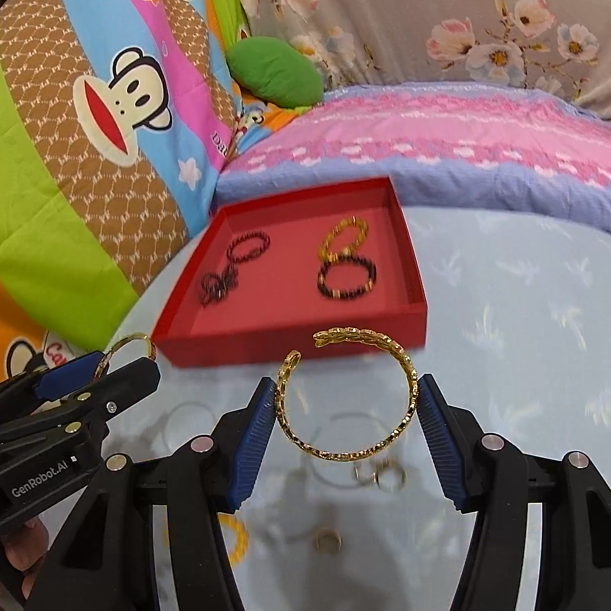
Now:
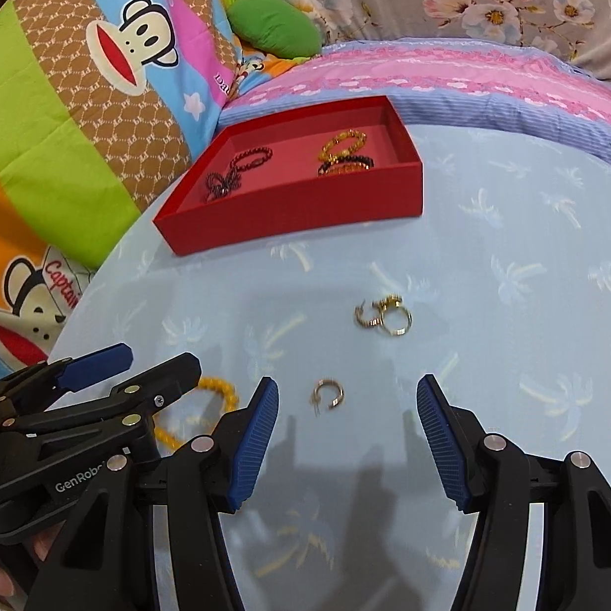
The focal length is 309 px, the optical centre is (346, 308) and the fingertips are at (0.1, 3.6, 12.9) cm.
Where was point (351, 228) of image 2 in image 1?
[351, 363]
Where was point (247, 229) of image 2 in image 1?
[245, 357]
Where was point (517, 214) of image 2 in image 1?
[523, 338]
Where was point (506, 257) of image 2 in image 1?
[506, 399]
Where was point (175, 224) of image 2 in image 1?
[172, 344]
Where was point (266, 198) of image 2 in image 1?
[263, 337]
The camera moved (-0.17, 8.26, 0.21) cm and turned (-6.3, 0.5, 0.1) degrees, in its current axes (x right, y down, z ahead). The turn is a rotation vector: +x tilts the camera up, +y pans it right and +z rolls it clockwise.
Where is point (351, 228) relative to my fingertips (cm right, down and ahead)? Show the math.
In image 1: (351, 363)
Lens distortion: small
Without the rotation = (351, 363) rotated by (6.3, -0.5, -0.1) degrees = (348, 328)
Shift in y = 328 - 228 = 100 px
Pixels from centre = 328 - 308 = 20 px
Depth = (focal length · move down - pixels from centre · move ahead) / shift = (309 · 8.26 - 20 · 0.21) / 100 = (2552.34 - 4.2) / 100 = 2548.14 / 100 = 25.5 cm
Right of the camera ≈ 0.4 cm
Down from the camera ≈ -6.8 cm
From the fingertips = (right, down, depth) - fingertips = (0.4, -6.8, 25.5) - (0.1, 3.6, 12.9) = (0.3, -10.4, 12.6) cm
If I closed now, would that point be between the fingertips? no
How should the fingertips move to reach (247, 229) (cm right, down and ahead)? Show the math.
In image 1: (245, 357)
Lens distortion: too large to triangulate
Estimated depth ≈ 25.1 cm
Right of the camera ≈ -8.6 cm
Down from the camera ≈ -6.9 cm
From the fingertips = (right, down, depth) - fingertips = (-8.6, -6.9, 25.1) - (0.1, 3.6, 12.9) = (-8.7, -10.5, 12.2) cm
If I closed now, would that point be between the fingertips? no
